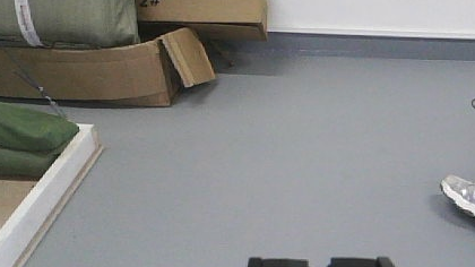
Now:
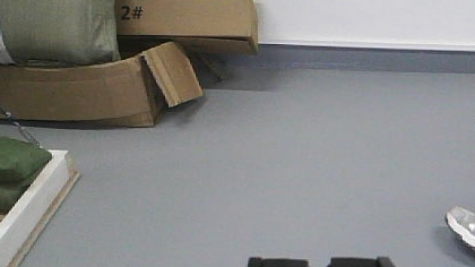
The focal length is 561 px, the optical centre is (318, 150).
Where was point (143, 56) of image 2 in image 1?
[160, 39]
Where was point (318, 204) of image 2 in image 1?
[324, 174]
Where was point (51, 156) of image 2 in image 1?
[79, 129]
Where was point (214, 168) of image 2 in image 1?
[227, 143]
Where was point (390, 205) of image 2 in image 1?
[391, 176]
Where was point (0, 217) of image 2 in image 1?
[34, 183]
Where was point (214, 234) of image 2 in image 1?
[228, 199]
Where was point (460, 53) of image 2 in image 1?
[459, 41]
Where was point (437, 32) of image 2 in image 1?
[436, 20]
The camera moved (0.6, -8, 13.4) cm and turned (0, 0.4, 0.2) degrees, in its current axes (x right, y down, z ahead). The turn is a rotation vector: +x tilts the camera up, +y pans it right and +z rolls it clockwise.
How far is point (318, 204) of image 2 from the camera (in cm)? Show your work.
Same point in image 1: (324, 174)
Lens distortion: small
Corrected for the turn = (324, 174) rotated by (0, -0.4, -0.2) degrees = (320, 174)
Disparity in y = 174 - 204 = -30 px
Pixels from centre = 174 - 150 = 24 px
Depth = (focal length × move down - pixels from centre × move ahead) / disparity = (561 × (-8) - 24 × 13.4) / (-30) = (-4488 - 321.6) / (-30) = -4809.6 / (-30) = 160.3 cm
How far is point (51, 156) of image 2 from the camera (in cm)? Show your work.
Same point in image 1: (79, 129)
Lens distortion: small
Corrected for the turn = (79, 129) rotated by (0, -0.4, -0.2) degrees = (74, 130)
Disparity in y = 130 - 156 = -26 px
Pixels from centre = 130 - 150 = -20 px
Depth = (focal length × move down - pixels from centre × move ahead) / disparity = (561 × (-8) - (-20) × 13.4) / (-26) = (-4488 - (-268)) / (-26) = -4220 / (-26) = 162.3 cm
